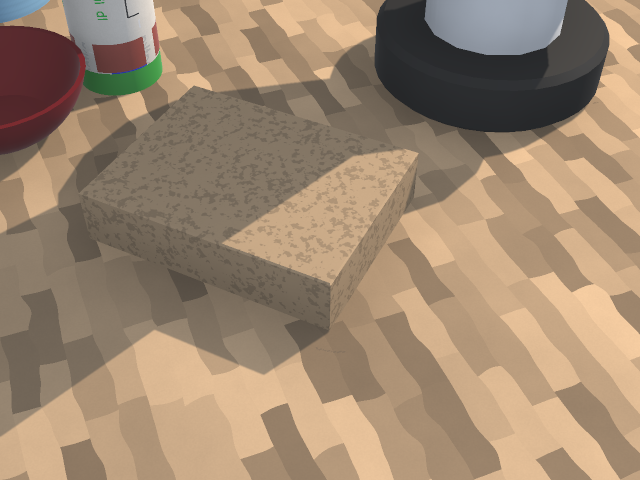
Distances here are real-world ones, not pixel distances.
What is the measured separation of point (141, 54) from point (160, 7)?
10.0 cm

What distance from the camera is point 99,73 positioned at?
1.634 feet

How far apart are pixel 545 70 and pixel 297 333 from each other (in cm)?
21.0

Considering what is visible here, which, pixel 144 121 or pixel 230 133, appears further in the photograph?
pixel 144 121

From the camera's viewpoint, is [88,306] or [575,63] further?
[575,63]

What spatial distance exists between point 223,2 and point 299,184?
239 millimetres

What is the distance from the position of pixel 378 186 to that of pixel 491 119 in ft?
0.35

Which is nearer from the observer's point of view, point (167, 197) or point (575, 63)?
point (167, 197)

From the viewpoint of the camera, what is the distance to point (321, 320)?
1.231ft

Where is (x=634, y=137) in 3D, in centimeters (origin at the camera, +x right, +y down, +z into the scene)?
(17.8, -5.8, 48.1)

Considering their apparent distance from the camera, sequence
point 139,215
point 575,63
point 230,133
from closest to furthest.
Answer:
point 139,215 → point 230,133 → point 575,63

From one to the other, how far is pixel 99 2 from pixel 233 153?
0.13 metres

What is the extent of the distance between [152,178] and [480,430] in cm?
19.0

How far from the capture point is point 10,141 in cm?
43.8

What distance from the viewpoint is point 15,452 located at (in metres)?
0.33

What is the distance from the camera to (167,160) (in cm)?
41.5

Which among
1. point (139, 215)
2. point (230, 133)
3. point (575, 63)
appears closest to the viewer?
point (139, 215)

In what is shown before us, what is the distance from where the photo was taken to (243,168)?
411mm

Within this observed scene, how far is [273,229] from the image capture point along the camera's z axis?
1.248 feet

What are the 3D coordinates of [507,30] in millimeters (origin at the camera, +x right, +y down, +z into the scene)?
(103, -115, 466)

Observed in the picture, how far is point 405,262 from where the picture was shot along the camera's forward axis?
409 mm

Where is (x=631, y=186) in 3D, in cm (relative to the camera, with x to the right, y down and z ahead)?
(16.5, -2.8, 45.0)

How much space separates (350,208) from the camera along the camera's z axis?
39.1cm
